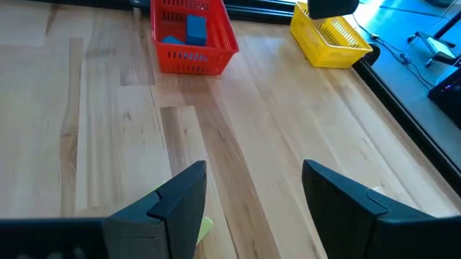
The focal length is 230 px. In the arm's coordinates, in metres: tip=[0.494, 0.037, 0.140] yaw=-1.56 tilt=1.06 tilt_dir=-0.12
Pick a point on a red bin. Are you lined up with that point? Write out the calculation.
Red bin: pixel (183, 58)
Where the gripper would land if lowered straight down: (209, 244)
Offset right in the image: about -0.059 m
Offset up in the image: about 0.221 m
Image right, in the arm's axes = (cos(yaw), sin(yaw)) = (cos(-1.56), sin(-1.56)) = (0.011, -1.000)
Image up, in the arm's axes = (-sin(yaw), cos(yaw)) = (1.000, 0.011)
Move = offset right * image right + offset up * image up = -0.059 * (0.011, -1.000) + 0.221 * (1.000, 0.011) = (0.220, 0.061) m
New position = tip + move = (0.494, 0.037) + (0.220, 0.061) = (0.714, 0.098) m
Length of the move = sqrt(0.220^2 + 0.061^2) = 0.228 m
Lined up (within 0.02 m)? 0.228 >= 0.02, so no
